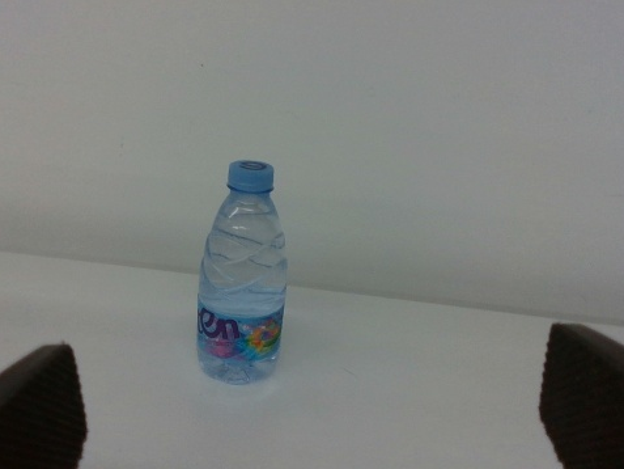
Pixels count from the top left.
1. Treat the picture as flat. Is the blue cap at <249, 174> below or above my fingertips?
above
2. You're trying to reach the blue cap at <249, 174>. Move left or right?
left
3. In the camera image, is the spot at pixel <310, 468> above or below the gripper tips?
below
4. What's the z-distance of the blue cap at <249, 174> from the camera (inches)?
15.5
